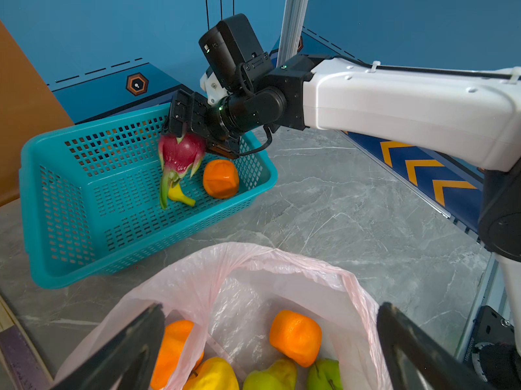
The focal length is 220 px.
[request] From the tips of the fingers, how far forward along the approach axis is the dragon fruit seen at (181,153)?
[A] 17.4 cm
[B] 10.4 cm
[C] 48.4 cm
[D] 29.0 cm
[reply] D
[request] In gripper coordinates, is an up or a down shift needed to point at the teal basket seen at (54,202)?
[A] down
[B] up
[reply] A
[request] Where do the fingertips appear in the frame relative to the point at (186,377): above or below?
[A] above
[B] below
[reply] A
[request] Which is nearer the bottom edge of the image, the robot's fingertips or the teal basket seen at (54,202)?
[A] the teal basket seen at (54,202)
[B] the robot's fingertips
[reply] B
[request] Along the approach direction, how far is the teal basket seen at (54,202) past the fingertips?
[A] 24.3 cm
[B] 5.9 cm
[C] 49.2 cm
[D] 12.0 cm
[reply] A
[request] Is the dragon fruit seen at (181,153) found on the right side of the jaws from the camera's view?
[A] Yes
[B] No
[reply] B
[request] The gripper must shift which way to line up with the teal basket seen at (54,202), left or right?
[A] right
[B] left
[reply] B
